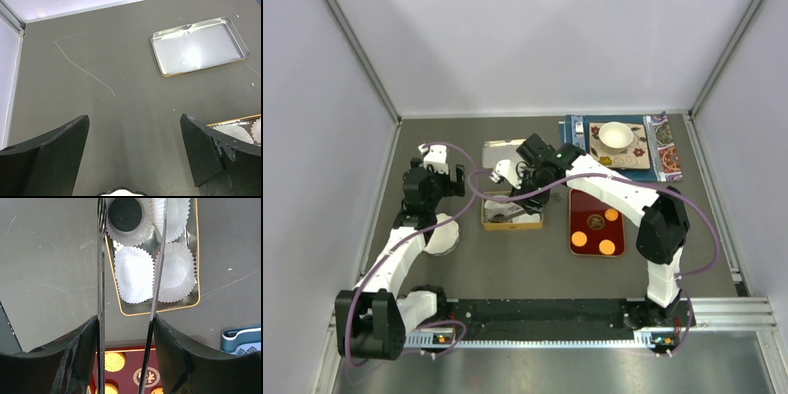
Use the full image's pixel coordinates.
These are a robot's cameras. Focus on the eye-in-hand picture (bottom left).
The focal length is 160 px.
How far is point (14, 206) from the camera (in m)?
0.23
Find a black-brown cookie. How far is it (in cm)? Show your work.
Position in the image: (125, 214)
Endpoints: (108, 215), (141, 215)
Span in pixels = 141 − 108 = 33 px
Real span ≈ 4.6 cm
Depth = focal length × real span / span in pixels = 160 × 4.6 / 33 = 22.3 cm
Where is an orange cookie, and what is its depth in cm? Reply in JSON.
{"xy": [115, 361], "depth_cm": 30.8}
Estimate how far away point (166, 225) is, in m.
0.22
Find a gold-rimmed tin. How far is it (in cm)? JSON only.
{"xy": [196, 259], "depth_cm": 21.3}
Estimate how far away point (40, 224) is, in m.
0.24
